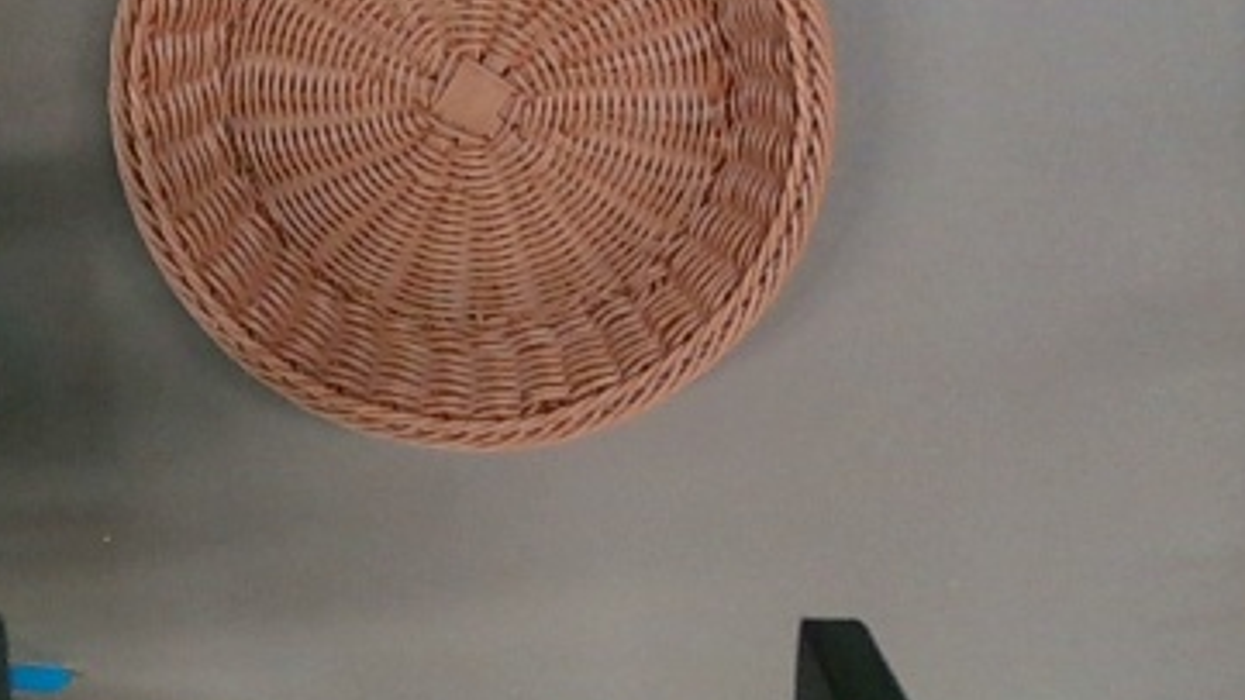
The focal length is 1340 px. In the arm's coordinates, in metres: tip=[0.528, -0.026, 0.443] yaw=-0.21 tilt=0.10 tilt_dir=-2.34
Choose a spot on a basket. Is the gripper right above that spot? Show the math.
Basket: at (477, 46)
Where the gripper would land: (532, 85)
Offset right in the image ≈ -0.023 m
Offset up in the image ≈ 0.018 m
Image right, in the arm's axes = (cos(yaw), sin(yaw)) = (cos(-0.21), sin(-0.21)) = (0.978, -0.208)
Image up, in the arm's axes = (-sin(yaw), cos(yaw)) = (0.208, 0.978)
Move = offset right × image right + offset up × image up = -0.023 × (0.978, -0.208) + 0.018 × (0.208, 0.978) = (-0.019, 0.022) m
Goal = tip + move = (0.528, -0.026) + (-0.019, 0.022) = (0.509, -0.004) m
Distance to move = √((-0.019)² + 0.022²) = 0.029 m
Lined up (within 0.02 m)? 0.029 ≥ 0.02, so no
